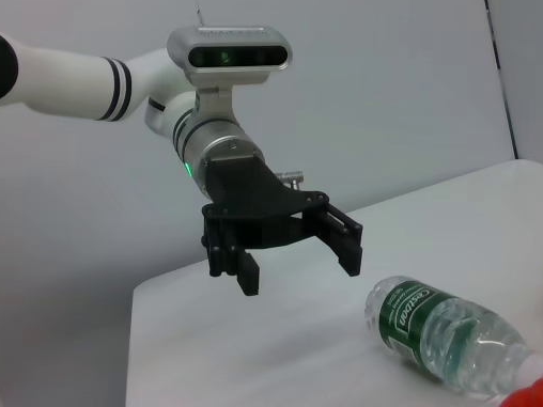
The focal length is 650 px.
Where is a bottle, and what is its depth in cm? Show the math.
Pixel: (459, 342)
Endpoints: (442, 379), (484, 308)
Size in the image = sqrt((484 - 442)**2 + (379 - 308)**2) = 82 px
Real size ~ 6.0 cm
Distance = focal length * real size / size in the image = 650 * 6.0 / 82 = 47.6 cm
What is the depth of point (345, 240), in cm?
47.1
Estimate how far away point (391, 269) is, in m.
0.716
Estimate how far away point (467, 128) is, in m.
0.980
